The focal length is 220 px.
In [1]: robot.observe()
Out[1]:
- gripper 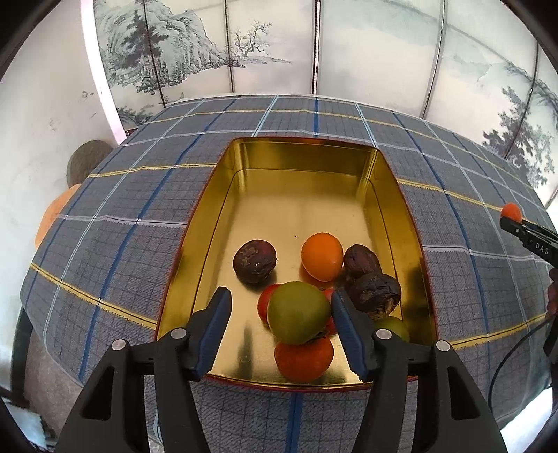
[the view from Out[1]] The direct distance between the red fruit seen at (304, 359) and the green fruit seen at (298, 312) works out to 37 mm.
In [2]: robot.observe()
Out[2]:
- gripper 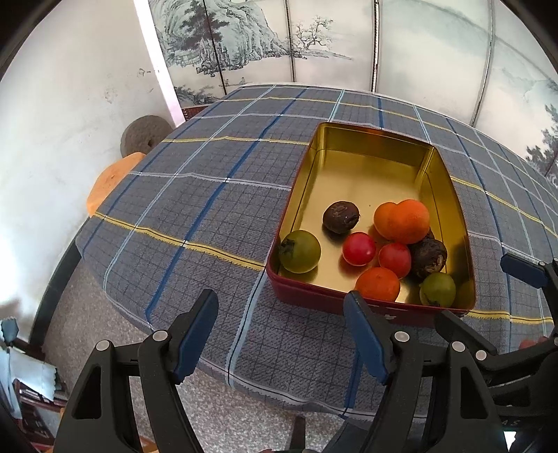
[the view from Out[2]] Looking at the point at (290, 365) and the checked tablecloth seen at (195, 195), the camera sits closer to the point at (290, 365).
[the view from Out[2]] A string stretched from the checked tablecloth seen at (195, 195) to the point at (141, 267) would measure 121 mm.
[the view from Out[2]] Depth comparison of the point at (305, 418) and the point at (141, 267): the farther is the point at (305, 418).
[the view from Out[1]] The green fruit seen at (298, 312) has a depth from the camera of 103 mm.
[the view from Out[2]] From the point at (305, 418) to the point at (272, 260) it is 723 mm.
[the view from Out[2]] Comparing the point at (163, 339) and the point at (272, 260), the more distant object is the point at (272, 260).
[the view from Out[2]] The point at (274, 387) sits 141 mm from the camera.
